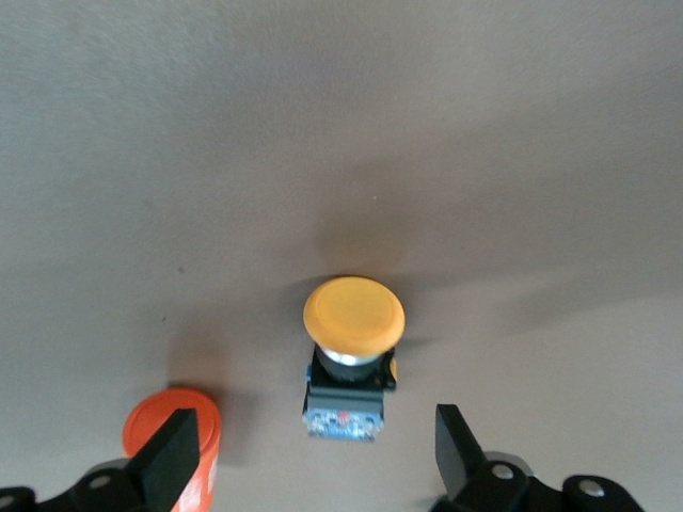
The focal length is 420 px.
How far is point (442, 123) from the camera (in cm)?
13.4
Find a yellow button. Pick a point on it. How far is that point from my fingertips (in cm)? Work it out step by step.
Where the fingertips would meet: at (318, 416), depth ≈ 16.4 cm
Yellow button: at (354, 317), depth ≈ 15.5 cm
Ahead = object depth - fingertip depth = 15.5 - 16.4 = -0.9 cm
Right of the fingertips ≈ 1.4 cm
Down from the fingertips ≈ -4.1 cm
Total distance = √(ahead² + right² + down²) = √((-0.9)² + 1.4² + (-4.1)²) = 4.4 cm
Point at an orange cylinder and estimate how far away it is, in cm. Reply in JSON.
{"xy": [153, 411], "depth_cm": 20.6}
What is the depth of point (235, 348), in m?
0.202
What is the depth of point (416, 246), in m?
0.163
